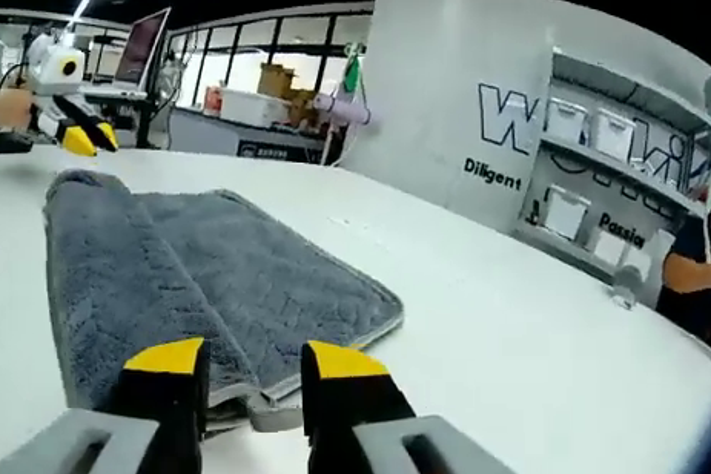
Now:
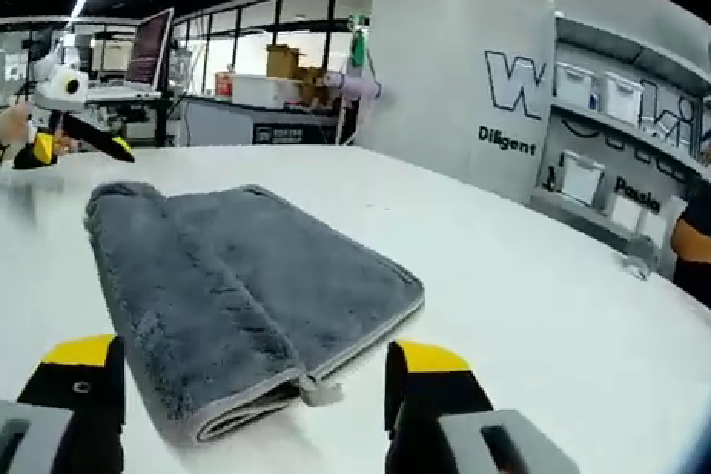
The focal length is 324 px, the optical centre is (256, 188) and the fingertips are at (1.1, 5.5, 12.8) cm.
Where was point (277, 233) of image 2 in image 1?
[244, 239]
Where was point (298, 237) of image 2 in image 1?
[267, 244]
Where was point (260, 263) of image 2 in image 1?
[221, 266]
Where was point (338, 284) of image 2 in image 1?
[307, 295]
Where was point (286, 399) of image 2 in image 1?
[236, 419]
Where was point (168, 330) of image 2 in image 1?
[102, 323]
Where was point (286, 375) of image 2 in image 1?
[236, 389]
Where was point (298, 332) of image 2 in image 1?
[255, 343]
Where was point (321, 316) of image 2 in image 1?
[284, 328]
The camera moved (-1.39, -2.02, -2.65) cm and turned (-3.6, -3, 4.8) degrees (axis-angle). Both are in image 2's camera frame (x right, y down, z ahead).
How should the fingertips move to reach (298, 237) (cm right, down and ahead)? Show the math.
Match in image 1: (267, 244)
Lens distortion: small
Corrected for the turn = (267, 244) rotated by (3.6, 3, -4.8) degrees = (288, 222)
Shift in y = 222 - 237 = -15 px
Pixels from centre = 222 - 188 = 34 px
Depth = (focal length × move down - pixels from centre × move ahead) / shift = (324 × (-2.02) - 34 × (-2.65)) / (-15) = (-654.48 - (-90.1)) / (-15) = -564.38 / (-15) = 37.6 cm
Right of the camera = (x - centre x) × depth / focal length = (298 - 256) × 37.6 / 324 = 4.9 cm
Down from the camera = (y - centre y) × depth / focal length = (237 - 188) × 37.6 / 324 = 5.7 cm
From the fingertips = (right, down, depth) - fingertips = (4.9, 5.7, 37.6) - (1.1, 5.5, 12.8) = (3.8, 0.2, 24.8) cm
If I closed now, would that point be between the fingertips? no
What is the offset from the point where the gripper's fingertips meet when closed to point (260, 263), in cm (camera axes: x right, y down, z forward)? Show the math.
Match in image 1: (221, 266)
Lens distortion: small
Corrected for the turn = (221, 266) rotated by (3.6, 3, -4.8) degrees = (244, 246)
Shift in y = 246 - 263 = -17 px
Pixels from centre = 246 - 188 = 58 px
Depth = (focal length × move down - pixels from centre × move ahead) / shift = (324 × (-2.02) - 58 × (-2.65)) / (-17) = (-654.48 - (-153.7)) / (-17) = -500.78 / (-17) = 29.5 cm
Right of the camera = (x - centre x) × depth / focal length = (260 - 256) × 29.5 / 324 = 0.4 cm
Down from the camera = (y - centre y) × depth / focal length = (263 - 188) × 29.5 / 324 = 6.8 cm
From the fingertips = (right, down, depth) - fingertips = (0.4, 6.8, 29.5) - (1.1, 5.5, 12.8) = (-0.7, 1.3, 16.7) cm
If I closed now, would that point be between the fingertips? no
